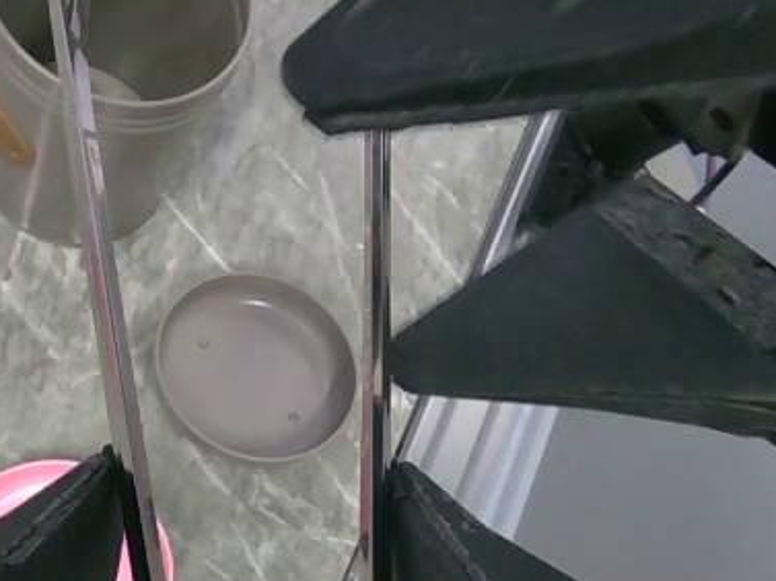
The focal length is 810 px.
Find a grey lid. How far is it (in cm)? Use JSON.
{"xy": [254, 359], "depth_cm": 46.0}
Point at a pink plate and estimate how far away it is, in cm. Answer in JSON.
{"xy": [11, 487], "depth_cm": 38.8}
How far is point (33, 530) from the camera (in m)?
0.10
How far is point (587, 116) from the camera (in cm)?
55.5
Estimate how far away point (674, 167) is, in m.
0.59
